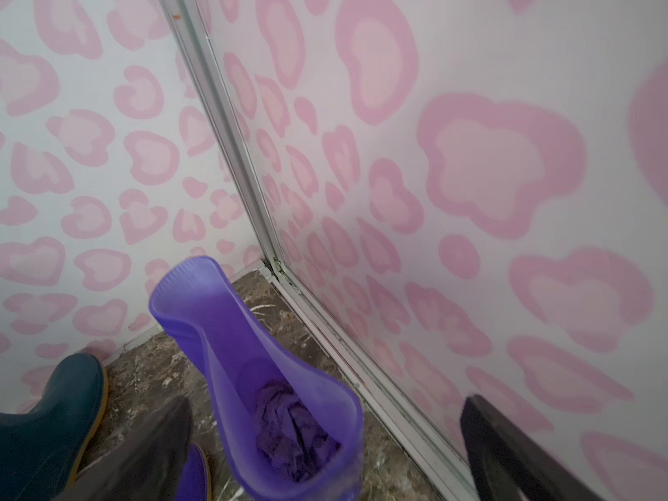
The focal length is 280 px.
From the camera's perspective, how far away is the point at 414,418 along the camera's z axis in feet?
1.237

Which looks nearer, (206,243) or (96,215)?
(96,215)

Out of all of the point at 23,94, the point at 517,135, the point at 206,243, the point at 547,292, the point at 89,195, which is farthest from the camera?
the point at 206,243

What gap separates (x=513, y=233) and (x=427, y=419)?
309 mm

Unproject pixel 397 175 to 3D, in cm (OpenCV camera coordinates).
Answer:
(4.8, -5.4, 21.9)

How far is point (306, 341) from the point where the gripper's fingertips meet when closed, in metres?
0.360

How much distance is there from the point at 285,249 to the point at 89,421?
0.382 metres

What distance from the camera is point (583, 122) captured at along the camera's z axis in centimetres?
12.0

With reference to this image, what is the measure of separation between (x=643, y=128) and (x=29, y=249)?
22.53 inches

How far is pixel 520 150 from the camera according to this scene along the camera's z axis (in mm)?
144

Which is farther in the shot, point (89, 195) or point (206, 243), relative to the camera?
point (206, 243)

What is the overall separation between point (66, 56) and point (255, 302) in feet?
1.270

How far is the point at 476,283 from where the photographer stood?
21.2 centimetres

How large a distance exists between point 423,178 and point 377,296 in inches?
7.09

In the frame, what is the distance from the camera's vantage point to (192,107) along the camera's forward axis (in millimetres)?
398

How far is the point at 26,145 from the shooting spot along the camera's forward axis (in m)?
0.311

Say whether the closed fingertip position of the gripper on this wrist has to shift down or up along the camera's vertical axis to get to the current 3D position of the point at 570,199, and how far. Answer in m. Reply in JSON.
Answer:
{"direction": "up", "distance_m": 0.074}

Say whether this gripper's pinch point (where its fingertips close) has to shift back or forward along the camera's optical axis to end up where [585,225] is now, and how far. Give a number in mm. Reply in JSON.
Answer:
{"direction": "forward", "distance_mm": 44}

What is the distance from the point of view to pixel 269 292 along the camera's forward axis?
518mm

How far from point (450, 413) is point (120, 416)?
45.9 cm

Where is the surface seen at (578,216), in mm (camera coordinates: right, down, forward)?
(117, -15, 139)

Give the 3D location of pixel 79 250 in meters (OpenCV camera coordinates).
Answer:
(-0.366, 0.000, 0.389)

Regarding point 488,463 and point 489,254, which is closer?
point 488,463

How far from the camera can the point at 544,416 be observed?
0.738ft

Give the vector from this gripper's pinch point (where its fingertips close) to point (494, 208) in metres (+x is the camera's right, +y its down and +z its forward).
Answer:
(0.098, -0.074, 0.075)

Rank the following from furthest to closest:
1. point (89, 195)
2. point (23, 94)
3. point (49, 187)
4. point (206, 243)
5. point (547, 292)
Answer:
point (206, 243)
point (89, 195)
point (49, 187)
point (23, 94)
point (547, 292)

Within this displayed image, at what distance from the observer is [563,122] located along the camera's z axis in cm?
12.6
